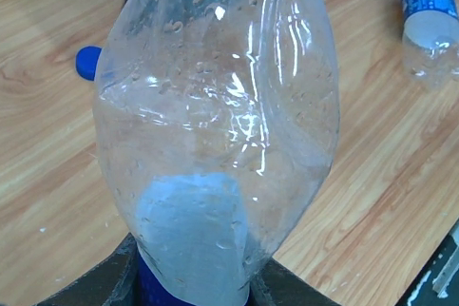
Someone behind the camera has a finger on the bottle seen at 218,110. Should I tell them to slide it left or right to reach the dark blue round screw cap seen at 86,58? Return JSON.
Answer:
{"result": "left"}
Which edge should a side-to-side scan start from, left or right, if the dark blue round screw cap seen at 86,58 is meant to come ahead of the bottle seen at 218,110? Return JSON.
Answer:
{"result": "left"}
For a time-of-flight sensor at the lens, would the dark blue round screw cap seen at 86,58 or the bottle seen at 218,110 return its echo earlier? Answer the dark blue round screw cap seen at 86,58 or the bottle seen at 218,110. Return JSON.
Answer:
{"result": "the bottle"}
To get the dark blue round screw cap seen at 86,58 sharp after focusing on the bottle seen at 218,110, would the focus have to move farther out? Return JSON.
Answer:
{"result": "yes"}
